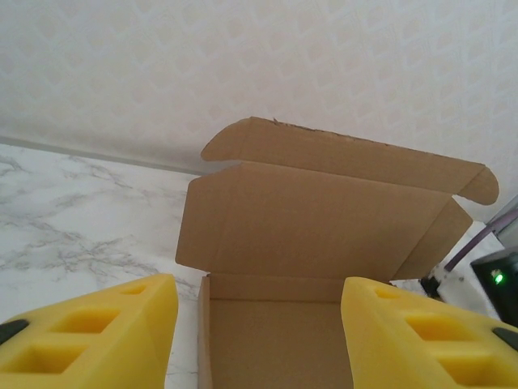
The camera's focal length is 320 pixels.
**Question:** Depth to the box tray at (271, 341), please. Answer in metres. No need to be exact.
**Answer:** 0.40m

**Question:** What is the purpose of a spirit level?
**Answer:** A spirit level is used to check whether a surface is perfectly horizontal or vertical.

**Question:** Across and up/down, how far is the box tray at (271, 341) from where the TCP is pointing? Answer in metres. No need to be exact.
**Answer:** right 0.01m; down 0.29m

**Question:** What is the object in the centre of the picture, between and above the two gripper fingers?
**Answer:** An open cardboard box.

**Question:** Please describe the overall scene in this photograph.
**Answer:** An open brown cardboard box with its lid raised rests on a white, marble-patterned surface in front of a pale, patterned wall. Two yellow gripper fingers extend into view from the bottom corners. At the right edge, there is a partly visible black and white device with a small green light, near a thin purplish cable or rod.

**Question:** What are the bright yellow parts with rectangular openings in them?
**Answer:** They appear to be the two fingers of the gripper.

